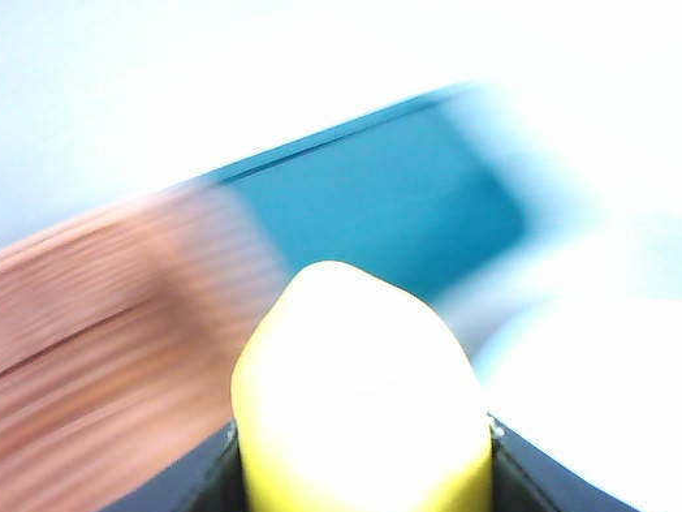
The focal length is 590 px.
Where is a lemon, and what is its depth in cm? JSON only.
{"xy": [362, 450], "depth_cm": 10.0}
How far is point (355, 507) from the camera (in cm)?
9.9
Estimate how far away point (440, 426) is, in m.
0.10
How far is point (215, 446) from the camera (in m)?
0.11
